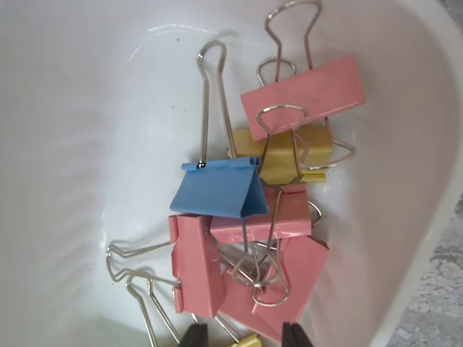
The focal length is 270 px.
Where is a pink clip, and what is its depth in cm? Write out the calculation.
Position in the image: (194, 253)
Endpoints: (172, 268), (219, 264)
Size in the image = √((219 − 172)² + (268 − 264)²) = 47 px
True size ≈ 2.6 cm
Distance = focal length × true size / size in the image = 270 × 2.6 / 47 = 14.9 cm
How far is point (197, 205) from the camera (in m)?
0.130
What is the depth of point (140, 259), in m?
0.174
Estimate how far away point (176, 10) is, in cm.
13.3
